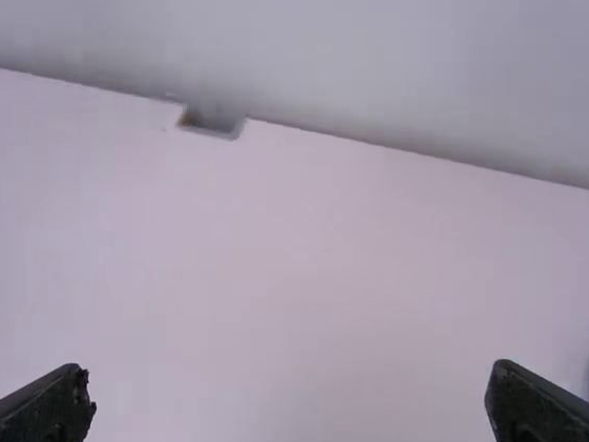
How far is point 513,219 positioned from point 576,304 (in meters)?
0.084

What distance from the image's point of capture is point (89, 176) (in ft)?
1.276

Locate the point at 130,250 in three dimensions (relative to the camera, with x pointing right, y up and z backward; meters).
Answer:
(-0.142, -0.025, -0.351)

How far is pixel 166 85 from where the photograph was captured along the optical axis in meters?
0.450

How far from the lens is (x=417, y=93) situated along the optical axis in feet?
1.232

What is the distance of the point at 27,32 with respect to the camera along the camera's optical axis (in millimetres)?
438

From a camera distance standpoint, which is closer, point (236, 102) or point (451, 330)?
point (451, 330)

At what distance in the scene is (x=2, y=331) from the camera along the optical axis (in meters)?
0.316

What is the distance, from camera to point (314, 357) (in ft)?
1.013

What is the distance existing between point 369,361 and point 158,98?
364 mm

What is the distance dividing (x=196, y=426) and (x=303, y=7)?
1.084 feet

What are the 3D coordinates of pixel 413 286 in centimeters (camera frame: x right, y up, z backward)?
(9.7, -5.3, -33.7)

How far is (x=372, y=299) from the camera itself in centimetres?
33.1

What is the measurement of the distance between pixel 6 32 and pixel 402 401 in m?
0.541

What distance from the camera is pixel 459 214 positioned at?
0.370 meters

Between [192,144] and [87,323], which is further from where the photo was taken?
[192,144]

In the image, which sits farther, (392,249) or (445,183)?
(445,183)

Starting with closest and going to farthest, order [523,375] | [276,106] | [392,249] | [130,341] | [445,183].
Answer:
1. [523,375]
2. [130,341]
3. [392,249]
4. [445,183]
5. [276,106]

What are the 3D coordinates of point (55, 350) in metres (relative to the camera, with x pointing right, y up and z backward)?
(-0.186, -0.100, -0.309)

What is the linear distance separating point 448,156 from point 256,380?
29.0 cm

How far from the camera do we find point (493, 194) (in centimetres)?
38.1

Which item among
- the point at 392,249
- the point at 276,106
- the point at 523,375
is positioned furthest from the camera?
the point at 276,106

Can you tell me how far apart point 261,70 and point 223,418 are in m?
0.307
